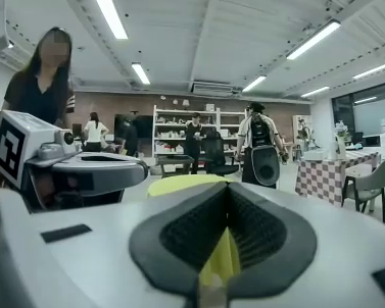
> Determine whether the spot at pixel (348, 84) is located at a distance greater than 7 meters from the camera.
No.
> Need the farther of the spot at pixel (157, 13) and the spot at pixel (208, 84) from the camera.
The spot at pixel (208, 84).
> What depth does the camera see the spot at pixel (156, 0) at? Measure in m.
1.50 meters.
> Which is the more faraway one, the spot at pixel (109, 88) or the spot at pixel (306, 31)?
The spot at pixel (109, 88).
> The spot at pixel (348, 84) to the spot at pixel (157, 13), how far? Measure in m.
5.62 meters.
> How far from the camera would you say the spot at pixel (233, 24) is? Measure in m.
1.87 meters.
